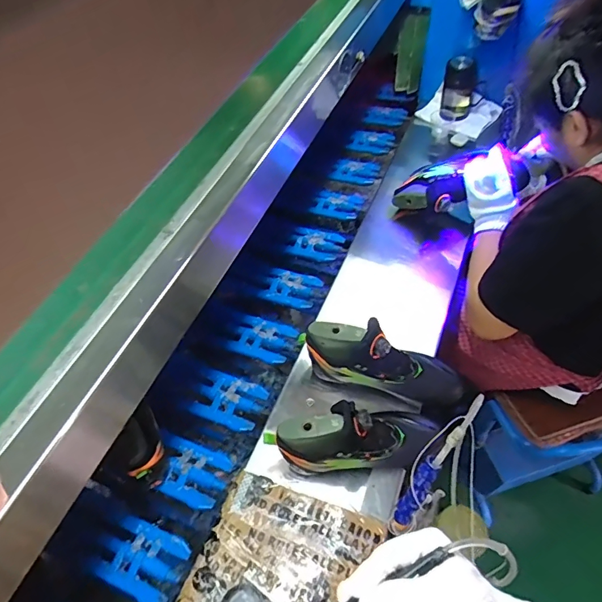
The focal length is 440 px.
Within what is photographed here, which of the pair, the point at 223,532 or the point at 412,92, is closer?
the point at 223,532

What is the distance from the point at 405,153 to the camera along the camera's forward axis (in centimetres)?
144.8

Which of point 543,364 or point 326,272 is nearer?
point 543,364

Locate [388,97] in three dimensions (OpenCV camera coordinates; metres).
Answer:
(0.279, -0.648, 1.413)

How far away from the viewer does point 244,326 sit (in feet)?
3.074

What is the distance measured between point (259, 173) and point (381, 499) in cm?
74.4

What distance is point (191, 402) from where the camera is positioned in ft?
2.720

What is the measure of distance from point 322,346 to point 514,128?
0.904m

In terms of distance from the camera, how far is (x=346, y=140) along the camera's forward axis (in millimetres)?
1314

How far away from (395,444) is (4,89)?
0.699 metres

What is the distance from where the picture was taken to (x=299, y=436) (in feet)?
2.036

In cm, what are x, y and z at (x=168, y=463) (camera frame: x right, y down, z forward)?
(-21.9, 26.9, 73.6)

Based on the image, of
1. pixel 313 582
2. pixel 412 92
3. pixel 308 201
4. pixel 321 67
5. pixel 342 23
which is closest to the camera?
pixel 313 582

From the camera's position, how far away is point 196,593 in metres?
0.614

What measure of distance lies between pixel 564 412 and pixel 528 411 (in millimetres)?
79

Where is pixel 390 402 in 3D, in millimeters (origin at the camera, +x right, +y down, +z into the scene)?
(157, 177, 775)

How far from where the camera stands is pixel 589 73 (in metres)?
0.632

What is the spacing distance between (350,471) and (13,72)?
0.705 m

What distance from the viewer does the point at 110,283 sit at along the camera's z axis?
481 mm

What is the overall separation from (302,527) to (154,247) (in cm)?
45.5

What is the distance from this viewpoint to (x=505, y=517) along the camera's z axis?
1.225 metres

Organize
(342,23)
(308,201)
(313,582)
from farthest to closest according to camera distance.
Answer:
(308,201)
(342,23)
(313,582)

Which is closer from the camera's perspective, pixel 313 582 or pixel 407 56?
pixel 313 582
